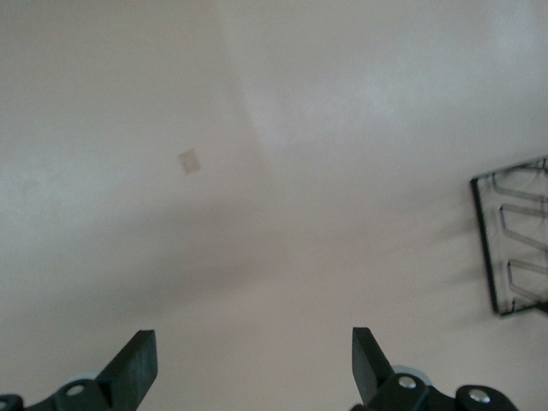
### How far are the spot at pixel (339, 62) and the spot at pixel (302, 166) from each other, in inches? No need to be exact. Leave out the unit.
6

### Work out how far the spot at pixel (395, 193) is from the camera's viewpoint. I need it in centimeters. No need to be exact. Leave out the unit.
48

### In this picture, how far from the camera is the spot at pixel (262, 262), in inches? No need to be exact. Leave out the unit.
19

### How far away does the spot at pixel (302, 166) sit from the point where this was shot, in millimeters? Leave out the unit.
470

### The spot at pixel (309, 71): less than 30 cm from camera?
no

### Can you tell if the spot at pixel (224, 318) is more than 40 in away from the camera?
no

